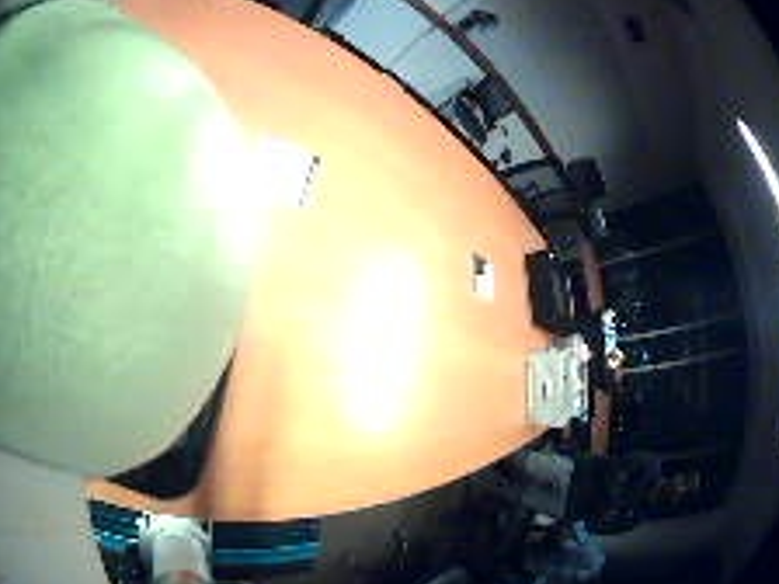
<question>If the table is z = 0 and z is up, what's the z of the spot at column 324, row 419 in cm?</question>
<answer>0.0cm</answer>
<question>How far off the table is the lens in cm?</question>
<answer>47.4cm</answer>
